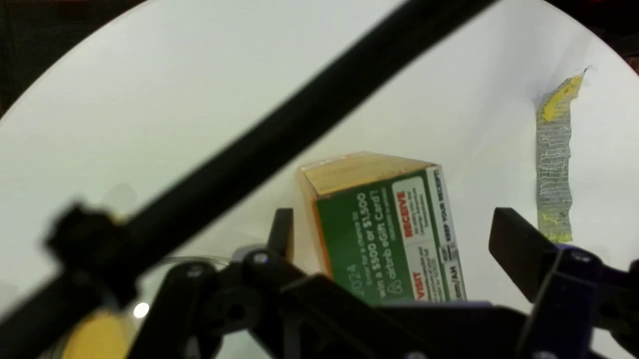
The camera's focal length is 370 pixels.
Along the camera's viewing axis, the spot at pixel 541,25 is 10.0 in out.
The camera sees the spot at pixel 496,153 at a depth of 10.5 in.
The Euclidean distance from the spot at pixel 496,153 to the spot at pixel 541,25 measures 3.7 in.
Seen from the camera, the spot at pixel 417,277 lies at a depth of 5.6 in.
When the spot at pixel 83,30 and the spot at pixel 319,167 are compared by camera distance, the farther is the spot at pixel 83,30.
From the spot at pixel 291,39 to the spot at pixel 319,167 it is 3.4 in.
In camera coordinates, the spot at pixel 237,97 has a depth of 9.6 in.
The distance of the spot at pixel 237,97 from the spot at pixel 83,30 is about 35.4 in.
